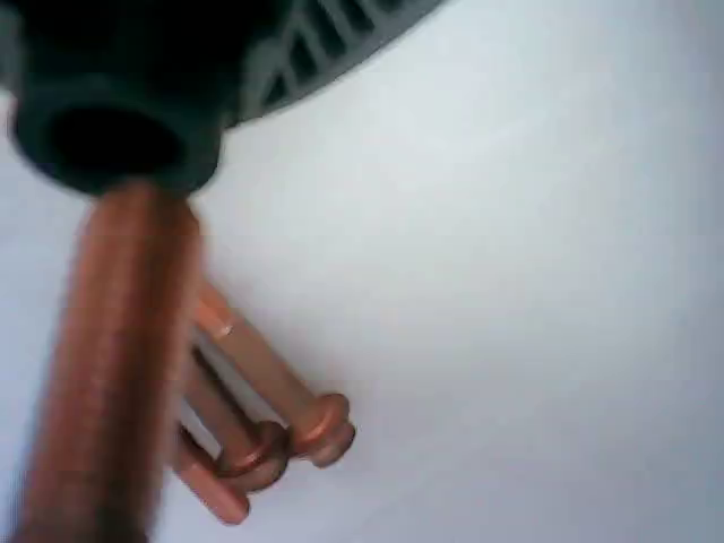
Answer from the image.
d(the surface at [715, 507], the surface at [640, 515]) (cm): 3
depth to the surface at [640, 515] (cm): 21
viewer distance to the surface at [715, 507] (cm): 21
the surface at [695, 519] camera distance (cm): 21
